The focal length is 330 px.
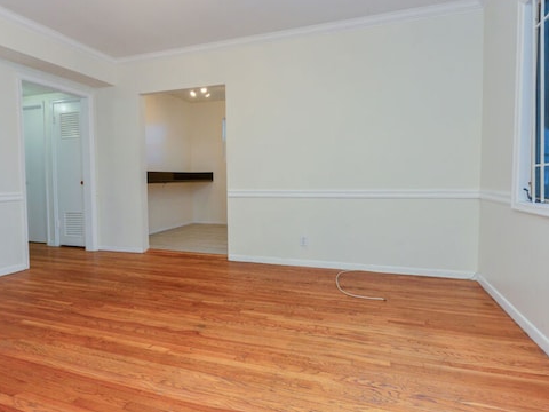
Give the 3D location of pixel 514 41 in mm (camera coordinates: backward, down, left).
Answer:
(-2467, -1164, -1678)

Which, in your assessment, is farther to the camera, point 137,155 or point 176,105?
point 176,105

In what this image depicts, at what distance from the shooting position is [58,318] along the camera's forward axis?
89.3 inches

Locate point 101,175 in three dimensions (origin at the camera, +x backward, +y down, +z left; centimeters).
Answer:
(-442, -43, 244)

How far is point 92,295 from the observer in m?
2.73

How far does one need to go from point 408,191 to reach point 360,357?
6.67 ft

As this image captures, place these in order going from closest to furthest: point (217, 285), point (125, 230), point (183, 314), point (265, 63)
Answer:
point (183, 314), point (217, 285), point (265, 63), point (125, 230)

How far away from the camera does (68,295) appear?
2.72m

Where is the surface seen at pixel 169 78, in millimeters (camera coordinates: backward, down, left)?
(-4059, -1629, 1343)

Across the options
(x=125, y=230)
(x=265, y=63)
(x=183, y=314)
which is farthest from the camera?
(x=125, y=230)

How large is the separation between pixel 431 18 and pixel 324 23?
1004mm

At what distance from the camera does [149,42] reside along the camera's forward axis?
3712 millimetres

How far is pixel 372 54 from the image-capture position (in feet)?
11.2

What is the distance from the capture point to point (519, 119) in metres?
2.38

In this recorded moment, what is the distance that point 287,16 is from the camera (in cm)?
325

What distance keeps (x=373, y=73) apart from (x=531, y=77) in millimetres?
1408

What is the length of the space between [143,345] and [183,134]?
5.44m

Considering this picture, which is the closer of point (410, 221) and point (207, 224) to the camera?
point (410, 221)

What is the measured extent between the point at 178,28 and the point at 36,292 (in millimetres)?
2947

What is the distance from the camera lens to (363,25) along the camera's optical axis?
11.2ft

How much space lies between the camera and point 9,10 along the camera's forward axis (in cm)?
282

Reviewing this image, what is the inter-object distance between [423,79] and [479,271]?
1.90 m

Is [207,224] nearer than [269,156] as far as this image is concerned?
No
